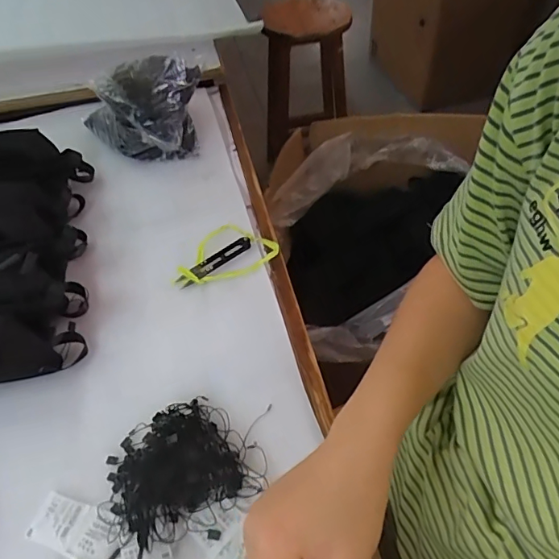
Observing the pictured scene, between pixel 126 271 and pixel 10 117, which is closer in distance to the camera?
pixel 126 271

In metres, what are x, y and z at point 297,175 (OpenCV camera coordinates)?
(0.036, -0.206, 0.959)

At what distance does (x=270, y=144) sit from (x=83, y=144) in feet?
4.155

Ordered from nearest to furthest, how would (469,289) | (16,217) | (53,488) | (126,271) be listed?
(469,289), (53,488), (16,217), (126,271)

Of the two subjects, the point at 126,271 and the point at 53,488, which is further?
the point at 126,271

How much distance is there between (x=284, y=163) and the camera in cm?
97.9

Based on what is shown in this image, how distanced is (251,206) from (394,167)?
60.6 centimetres

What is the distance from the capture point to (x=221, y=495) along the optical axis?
40.5 centimetres

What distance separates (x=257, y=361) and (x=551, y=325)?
0.992ft

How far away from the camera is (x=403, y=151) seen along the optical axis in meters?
1.133

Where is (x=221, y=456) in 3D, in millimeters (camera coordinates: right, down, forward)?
(-50, 152, 414)

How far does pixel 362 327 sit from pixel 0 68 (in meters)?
0.757

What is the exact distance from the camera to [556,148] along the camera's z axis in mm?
253

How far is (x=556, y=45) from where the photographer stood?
0.242 meters

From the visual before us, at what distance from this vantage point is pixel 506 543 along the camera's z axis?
0.312 meters

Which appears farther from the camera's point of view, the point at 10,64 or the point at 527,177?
the point at 10,64

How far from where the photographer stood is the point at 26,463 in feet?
1.437

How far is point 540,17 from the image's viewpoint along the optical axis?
205.0 centimetres

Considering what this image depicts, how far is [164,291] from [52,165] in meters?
0.234

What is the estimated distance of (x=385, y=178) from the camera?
45.92 inches

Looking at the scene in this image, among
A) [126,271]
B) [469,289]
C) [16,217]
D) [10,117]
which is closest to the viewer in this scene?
[469,289]

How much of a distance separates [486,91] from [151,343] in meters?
2.051

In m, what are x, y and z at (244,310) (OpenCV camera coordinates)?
(-0.040, 0.035, 0.547)
